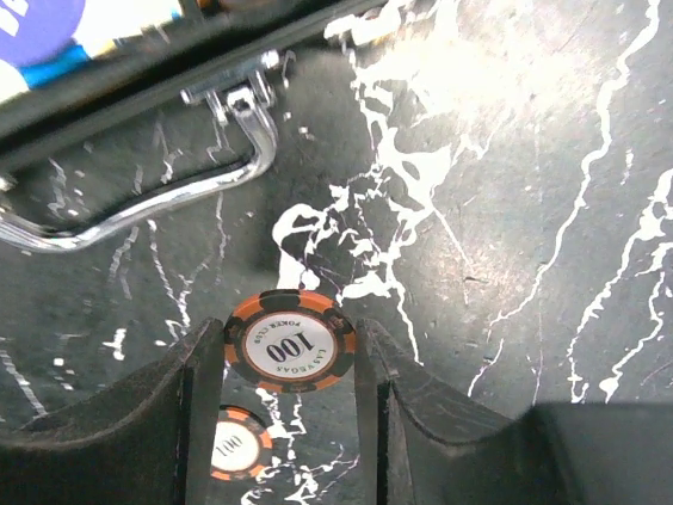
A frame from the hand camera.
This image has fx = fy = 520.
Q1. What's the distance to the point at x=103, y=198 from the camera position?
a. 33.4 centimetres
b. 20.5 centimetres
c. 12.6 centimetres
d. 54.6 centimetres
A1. b.

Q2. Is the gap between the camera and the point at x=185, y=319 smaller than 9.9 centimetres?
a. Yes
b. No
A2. b.

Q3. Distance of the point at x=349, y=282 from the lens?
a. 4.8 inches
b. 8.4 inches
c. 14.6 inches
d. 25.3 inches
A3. b.

